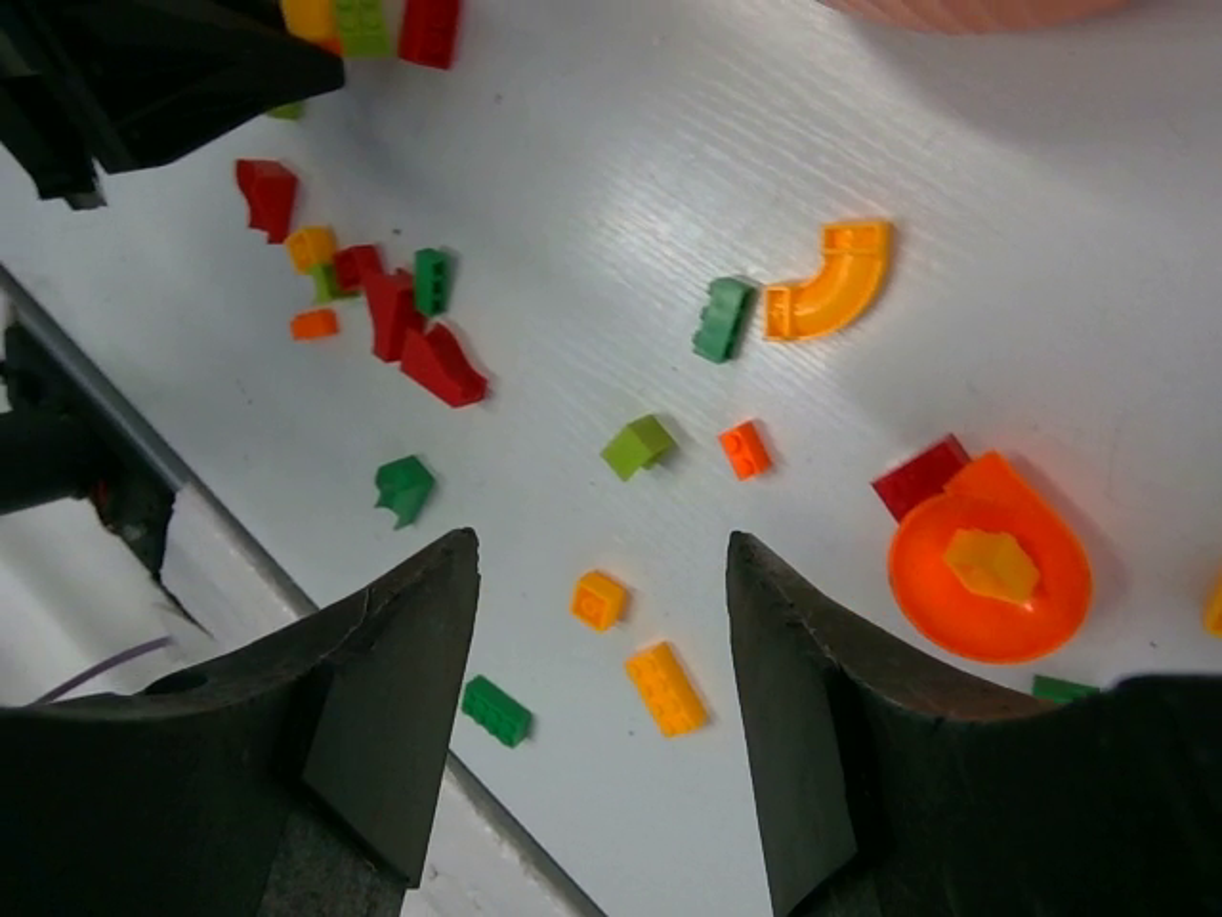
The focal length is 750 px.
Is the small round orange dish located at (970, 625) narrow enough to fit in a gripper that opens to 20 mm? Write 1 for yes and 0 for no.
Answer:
0
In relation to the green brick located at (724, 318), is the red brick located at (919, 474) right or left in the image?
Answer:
right
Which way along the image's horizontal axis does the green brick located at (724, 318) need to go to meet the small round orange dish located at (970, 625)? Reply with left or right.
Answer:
right
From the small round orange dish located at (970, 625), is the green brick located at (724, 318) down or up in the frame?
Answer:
up
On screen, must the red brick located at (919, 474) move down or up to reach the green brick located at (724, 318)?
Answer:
up
